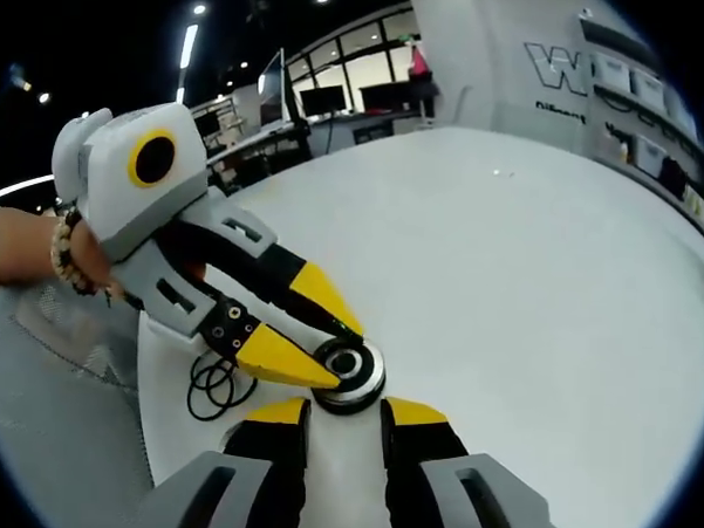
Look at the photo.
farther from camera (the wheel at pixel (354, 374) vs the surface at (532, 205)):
The surface at (532, 205).
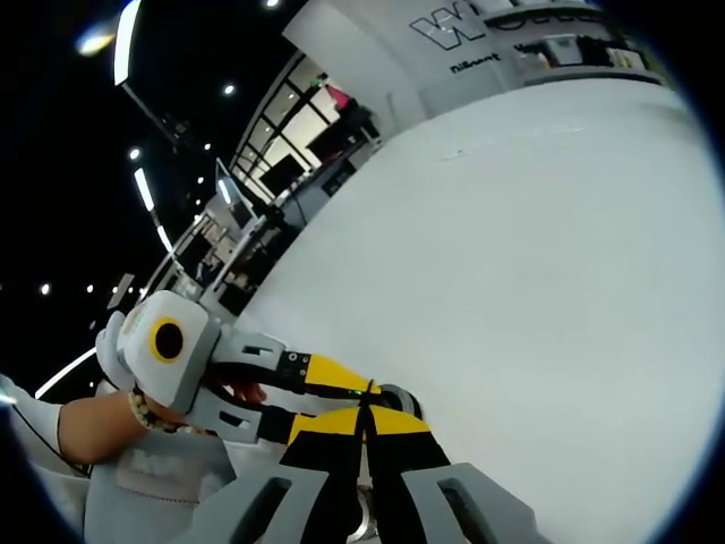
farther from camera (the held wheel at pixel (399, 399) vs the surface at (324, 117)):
The surface at (324, 117).
